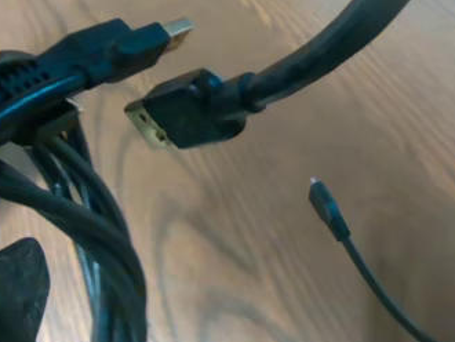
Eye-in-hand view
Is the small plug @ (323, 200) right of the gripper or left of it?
Confirmed: right.

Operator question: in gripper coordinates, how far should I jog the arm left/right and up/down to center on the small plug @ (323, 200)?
Move the gripper 5.3 cm right and 15.9 cm down.

